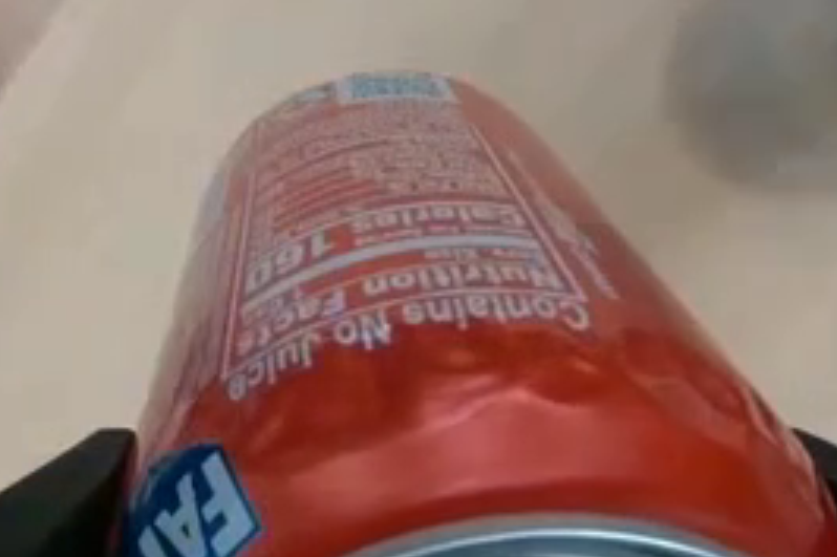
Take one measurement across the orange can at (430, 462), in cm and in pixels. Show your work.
Physical size ~ 5.4 cm
Edge pixels: (136, 462), (813, 462)
Size in pixels = 813 - 136 = 677 px
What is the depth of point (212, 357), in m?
0.09
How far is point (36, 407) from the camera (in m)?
0.24
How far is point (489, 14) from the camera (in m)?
0.22
